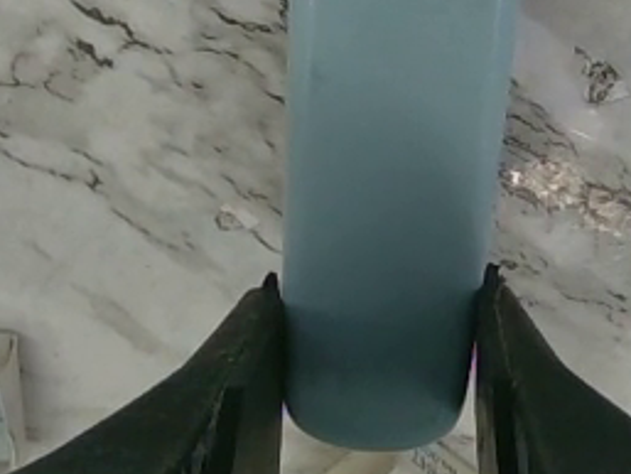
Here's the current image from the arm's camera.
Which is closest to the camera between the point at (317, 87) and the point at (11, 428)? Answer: Between the point at (317, 87) and the point at (11, 428), the one that comes first in depth is the point at (317, 87).
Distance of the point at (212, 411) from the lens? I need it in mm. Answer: Looking through the camera, the point at (212, 411) is about 97mm away.
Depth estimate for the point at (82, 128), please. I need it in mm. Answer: The distance from the camera to the point at (82, 128) is 170mm.
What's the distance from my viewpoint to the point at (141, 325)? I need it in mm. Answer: The depth of the point at (141, 325) is 191mm.
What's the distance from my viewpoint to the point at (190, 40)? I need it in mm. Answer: The point at (190, 40) appears at a camera distance of 159mm.
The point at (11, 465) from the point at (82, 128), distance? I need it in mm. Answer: The distance separating the point at (11, 465) and the point at (82, 128) is roughly 81mm.
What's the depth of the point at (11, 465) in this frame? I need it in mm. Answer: The estimated depth of the point at (11, 465) from the camera is 211mm.
